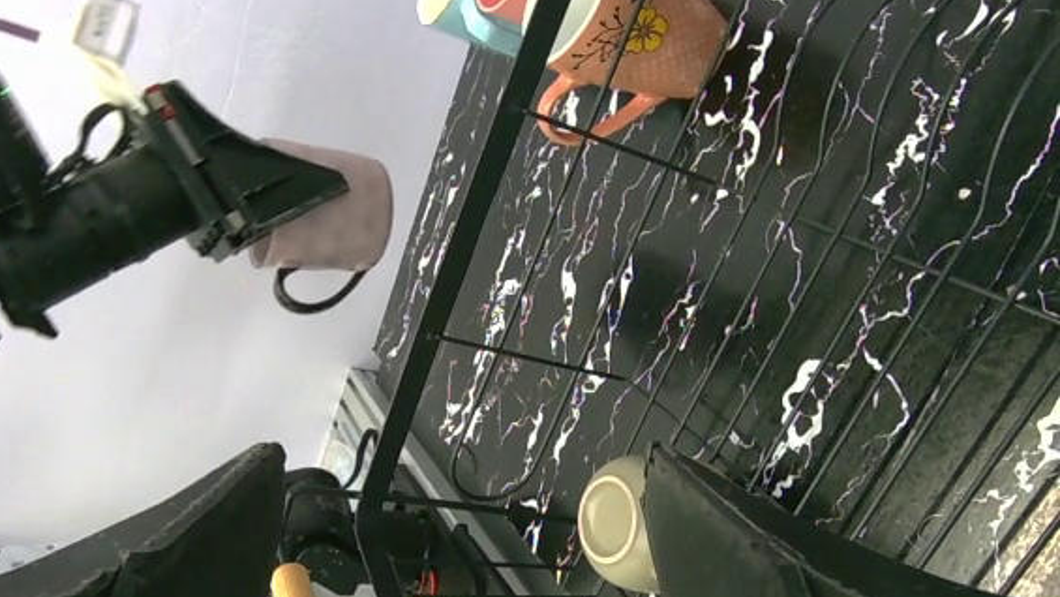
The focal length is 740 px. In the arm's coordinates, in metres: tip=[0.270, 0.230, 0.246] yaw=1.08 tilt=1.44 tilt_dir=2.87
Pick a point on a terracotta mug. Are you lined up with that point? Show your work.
Terracotta mug: pixel (678, 30)
Where the gripper would land if lowered vertically: (1027, 561)
Error right in the picture ≈ -0.059 m
Error up in the picture ≈ 0.291 m
Picture right, in the arm's axes = (cos(yaw), sin(yaw)) = (cos(1.08), sin(1.08)) = (0.471, 0.882)
Picture up, in the arm's axes = (-sin(yaw), cos(yaw)) = (-0.882, 0.471)
Move = error right * picture right + error up * picture up = -0.059 * (0.471, 0.882) + 0.291 * (-0.882, 0.471) = (-0.284, 0.085) m
New position = tip + move = (0.270, 0.230) + (-0.284, 0.085) = (-0.014, 0.315) m
Length of the move = sqrt((-0.284)^2 + 0.085^2) = 0.296 m
Lined up (within 0.02 m)? 0.296 >= 0.02, so no
